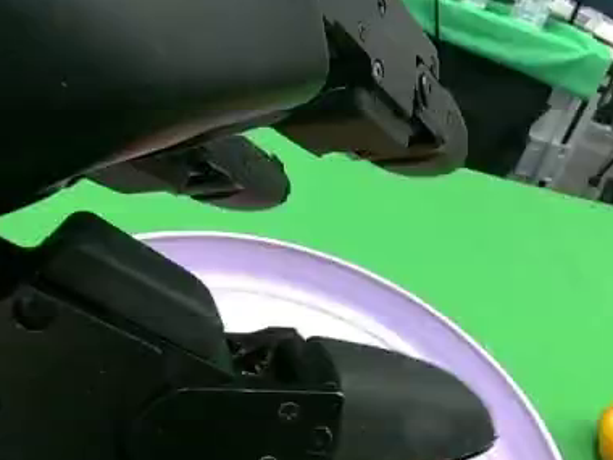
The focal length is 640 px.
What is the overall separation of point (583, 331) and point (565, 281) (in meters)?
0.057

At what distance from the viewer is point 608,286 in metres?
0.401

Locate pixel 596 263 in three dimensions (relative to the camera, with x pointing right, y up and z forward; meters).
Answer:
(0.199, -0.023, 0.427)

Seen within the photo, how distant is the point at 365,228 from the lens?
37.5cm

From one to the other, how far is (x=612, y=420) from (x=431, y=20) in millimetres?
666

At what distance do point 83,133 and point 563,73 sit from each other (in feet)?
2.911

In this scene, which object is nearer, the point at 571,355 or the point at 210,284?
the point at 210,284

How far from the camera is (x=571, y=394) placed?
285 mm

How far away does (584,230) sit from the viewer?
18.85 inches

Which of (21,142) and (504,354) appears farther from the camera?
(504,354)

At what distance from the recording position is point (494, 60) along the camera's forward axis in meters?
0.841

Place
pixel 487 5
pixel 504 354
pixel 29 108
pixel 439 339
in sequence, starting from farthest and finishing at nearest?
1. pixel 487 5
2. pixel 504 354
3. pixel 439 339
4. pixel 29 108

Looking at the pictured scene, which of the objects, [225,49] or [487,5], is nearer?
[225,49]

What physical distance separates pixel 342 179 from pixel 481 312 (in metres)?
0.146

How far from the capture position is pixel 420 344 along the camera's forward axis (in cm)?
26.5

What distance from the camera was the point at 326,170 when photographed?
0.440 m

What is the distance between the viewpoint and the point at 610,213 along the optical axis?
0.534 metres

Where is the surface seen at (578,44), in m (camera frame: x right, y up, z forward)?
(0.364, 0.249, 0.844)

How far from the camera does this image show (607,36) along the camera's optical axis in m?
1.206

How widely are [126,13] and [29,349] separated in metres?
0.046

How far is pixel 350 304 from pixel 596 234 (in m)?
0.289

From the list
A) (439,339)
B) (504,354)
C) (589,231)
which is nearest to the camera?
(439,339)

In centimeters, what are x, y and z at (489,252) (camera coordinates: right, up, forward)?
(11.5, -1.4, 39.4)
